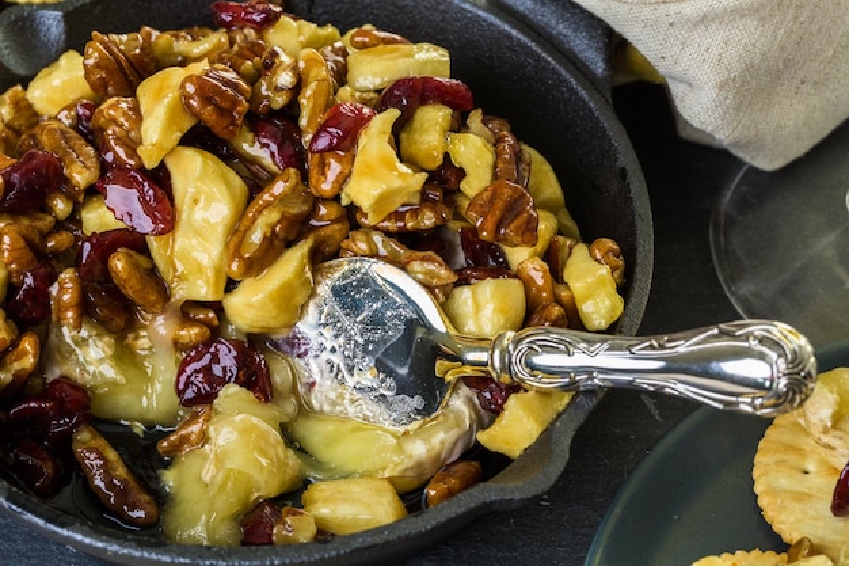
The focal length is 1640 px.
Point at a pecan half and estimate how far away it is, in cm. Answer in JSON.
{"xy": [399, 257], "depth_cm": 43.9}
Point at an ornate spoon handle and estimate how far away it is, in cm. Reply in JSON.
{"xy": [669, 364], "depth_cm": 38.4}
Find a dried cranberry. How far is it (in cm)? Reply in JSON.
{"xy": [425, 95], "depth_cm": 44.9}
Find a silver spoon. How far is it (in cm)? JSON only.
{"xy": [421, 356], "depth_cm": 43.1}
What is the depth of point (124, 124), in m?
0.437
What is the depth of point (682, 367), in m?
0.382
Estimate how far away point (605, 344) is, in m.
0.396
